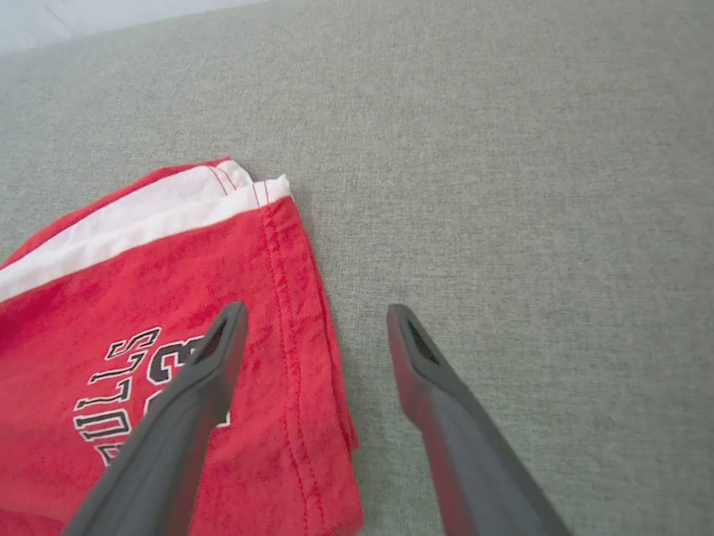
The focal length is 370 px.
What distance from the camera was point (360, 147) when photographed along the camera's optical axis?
19.8 cm

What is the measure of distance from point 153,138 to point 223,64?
78mm

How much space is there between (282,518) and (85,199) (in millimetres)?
208

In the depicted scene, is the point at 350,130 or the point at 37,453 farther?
the point at 350,130

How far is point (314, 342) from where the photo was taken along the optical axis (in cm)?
14.5

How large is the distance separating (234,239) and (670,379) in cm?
17.7

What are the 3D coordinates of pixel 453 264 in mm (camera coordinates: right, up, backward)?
(41, 2, -164)

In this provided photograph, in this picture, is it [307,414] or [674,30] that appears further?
[674,30]

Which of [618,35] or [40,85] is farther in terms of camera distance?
[40,85]

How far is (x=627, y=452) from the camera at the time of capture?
0.133 meters

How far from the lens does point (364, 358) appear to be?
0.152 meters

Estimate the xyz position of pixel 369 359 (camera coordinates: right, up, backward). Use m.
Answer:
(0.005, -0.038, -0.152)

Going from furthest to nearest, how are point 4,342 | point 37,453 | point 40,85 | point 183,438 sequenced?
point 40,85 → point 4,342 → point 37,453 → point 183,438

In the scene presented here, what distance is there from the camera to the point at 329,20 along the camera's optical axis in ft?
0.869

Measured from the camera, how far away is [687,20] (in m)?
0.224

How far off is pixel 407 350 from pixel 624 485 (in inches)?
4.02

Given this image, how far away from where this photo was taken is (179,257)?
161mm

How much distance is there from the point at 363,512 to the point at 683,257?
6.34 inches

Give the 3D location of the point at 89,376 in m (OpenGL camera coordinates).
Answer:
(-0.112, -0.045, -0.141)

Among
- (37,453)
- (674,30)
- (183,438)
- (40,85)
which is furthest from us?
(40,85)

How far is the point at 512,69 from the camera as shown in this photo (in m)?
0.214

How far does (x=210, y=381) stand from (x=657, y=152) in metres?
0.214

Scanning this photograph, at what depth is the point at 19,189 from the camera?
21.8 centimetres
